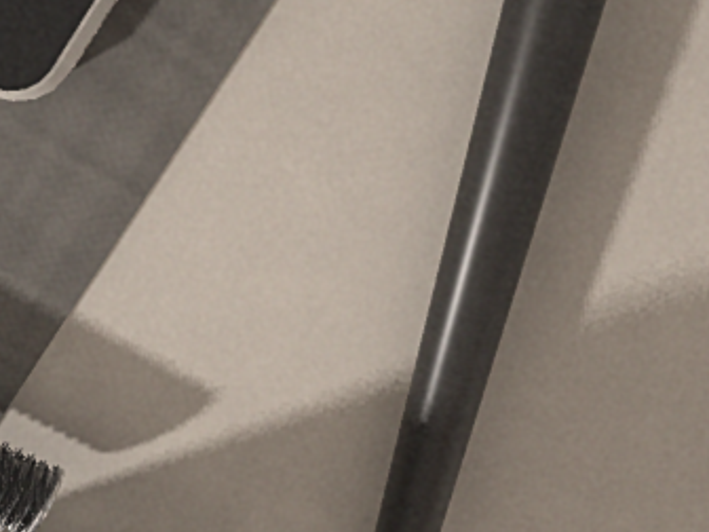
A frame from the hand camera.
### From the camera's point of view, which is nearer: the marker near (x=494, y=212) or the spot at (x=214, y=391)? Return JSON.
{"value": "marker near (x=494, y=212)"}

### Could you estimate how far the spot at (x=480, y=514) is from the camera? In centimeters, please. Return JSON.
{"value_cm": 18.1}

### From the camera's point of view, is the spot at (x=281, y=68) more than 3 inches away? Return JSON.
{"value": true}

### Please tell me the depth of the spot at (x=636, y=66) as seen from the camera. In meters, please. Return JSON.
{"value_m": 0.132}

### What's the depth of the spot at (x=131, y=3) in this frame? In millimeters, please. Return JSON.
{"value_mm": 127}

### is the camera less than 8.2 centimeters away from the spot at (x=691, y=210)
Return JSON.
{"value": false}

